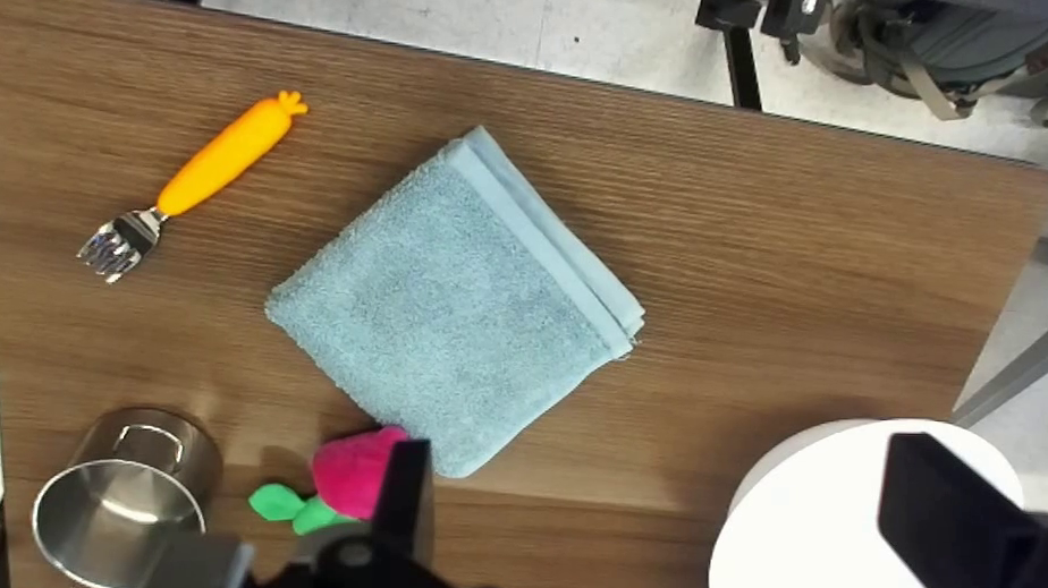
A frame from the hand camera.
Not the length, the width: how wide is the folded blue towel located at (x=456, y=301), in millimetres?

I'd put it at 170 millimetres.

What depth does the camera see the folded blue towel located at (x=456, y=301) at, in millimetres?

That's 491 millimetres.

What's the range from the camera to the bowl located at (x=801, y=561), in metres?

0.600 metres, roughly.

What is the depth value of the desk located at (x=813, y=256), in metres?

The desk located at (x=813, y=256) sits about 0.521 metres away.

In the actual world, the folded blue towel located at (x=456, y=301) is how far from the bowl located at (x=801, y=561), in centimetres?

approx 31.8 centimetres

